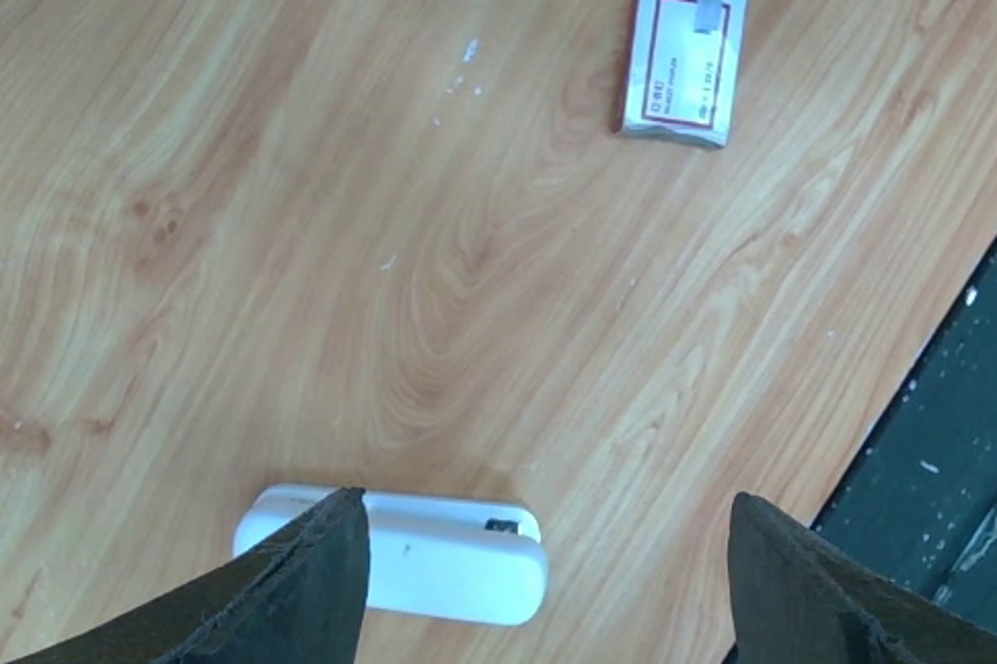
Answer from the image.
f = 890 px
jaw tip to the staple box at (687, 17) distance - 22.5 cm
fingertip distance (the white stick at (418, 558)) - 15.2 cm
